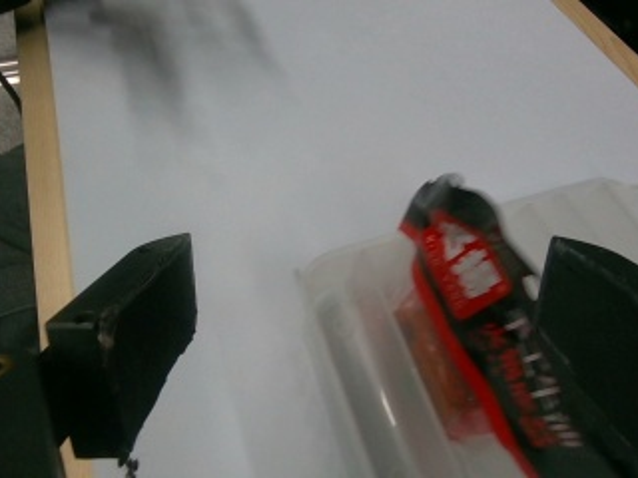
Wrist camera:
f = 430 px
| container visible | True |
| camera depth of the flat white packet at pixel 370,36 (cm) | No flat white packet in this image |
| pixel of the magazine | No magazine in view |
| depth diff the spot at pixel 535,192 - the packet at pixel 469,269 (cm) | 16.6 |
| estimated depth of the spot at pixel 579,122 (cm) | 37.3 |
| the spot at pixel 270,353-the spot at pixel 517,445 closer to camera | spot at pixel 517,445 |
